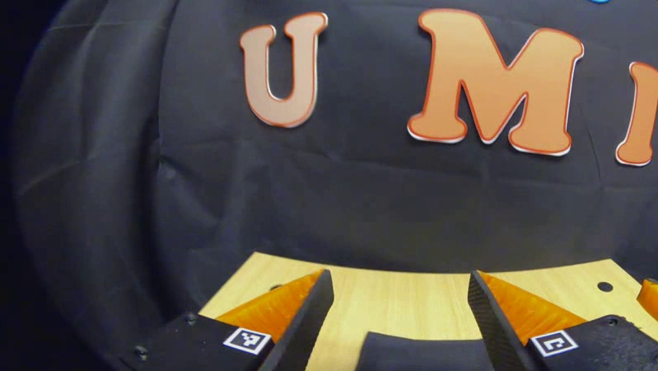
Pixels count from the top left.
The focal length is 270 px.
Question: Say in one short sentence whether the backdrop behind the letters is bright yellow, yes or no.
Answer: No, the backdrop is black.

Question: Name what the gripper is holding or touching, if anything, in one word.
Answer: Nothing

Question: Range to the spot at column 343, row 234? In cm, please.
Answer: 65.7cm.

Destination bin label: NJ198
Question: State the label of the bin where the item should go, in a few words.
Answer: Bin NJ198

Question: I need to know which of the spot at column 337, row 11 and the spot at column 316, row 205 is farther from the camera.
Answer: The spot at column 316, row 205.

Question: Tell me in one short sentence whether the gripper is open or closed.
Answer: The gripper is open.

Question: Estimate how far from the lens the spot at column 336, row 232 is. In cm, please.
Answer: 66.3cm.

